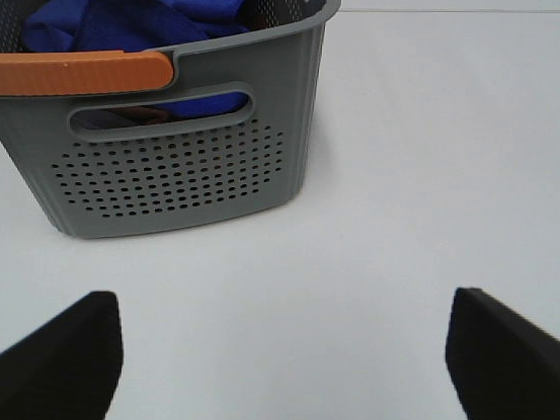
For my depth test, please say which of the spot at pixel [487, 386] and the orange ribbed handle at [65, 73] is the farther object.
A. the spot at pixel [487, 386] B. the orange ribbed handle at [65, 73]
B
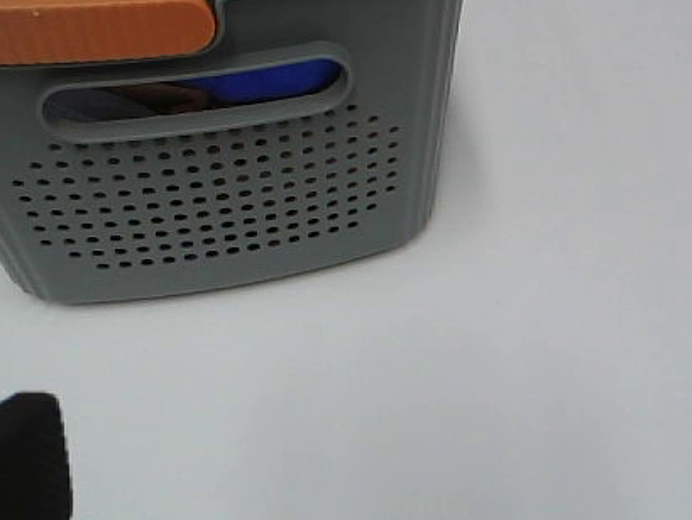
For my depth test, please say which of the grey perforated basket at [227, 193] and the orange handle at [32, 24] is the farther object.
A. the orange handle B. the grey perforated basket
B
